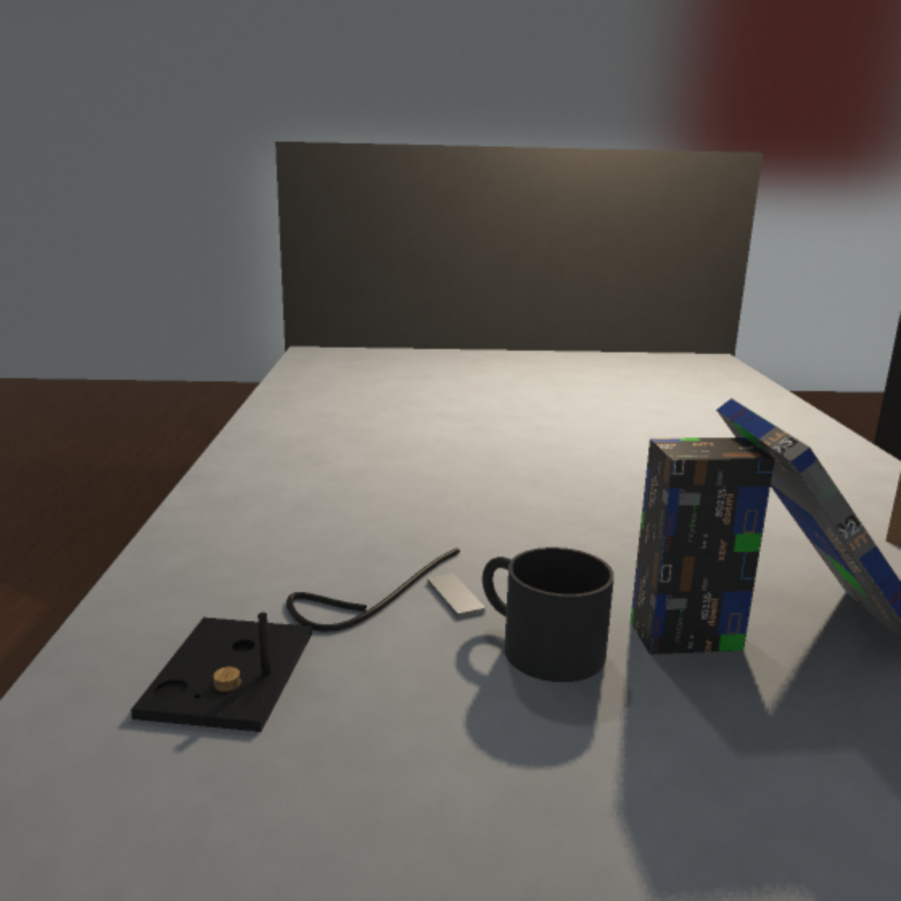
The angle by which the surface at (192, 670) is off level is 0 deg.
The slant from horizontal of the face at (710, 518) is 90 deg.
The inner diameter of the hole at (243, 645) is 2 centimeters.
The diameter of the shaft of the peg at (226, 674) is 2 centimeters.
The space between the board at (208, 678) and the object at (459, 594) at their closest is 13 centimeters.
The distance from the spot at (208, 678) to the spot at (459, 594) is 24 centimeters.
